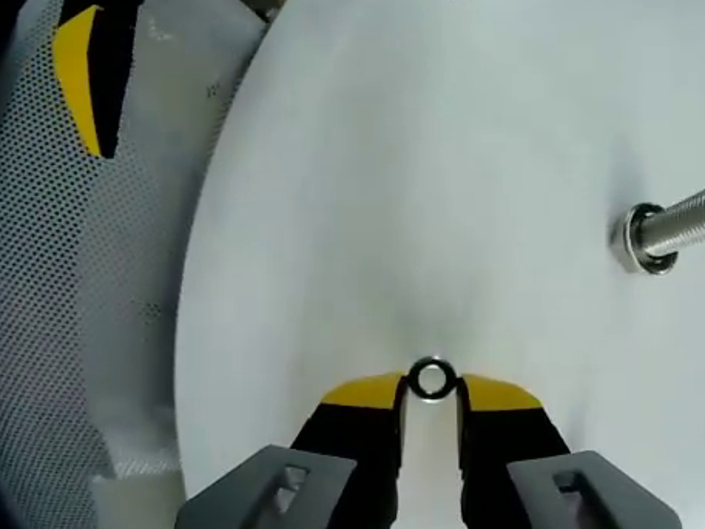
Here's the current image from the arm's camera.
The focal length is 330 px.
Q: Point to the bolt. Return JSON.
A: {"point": [670, 232]}
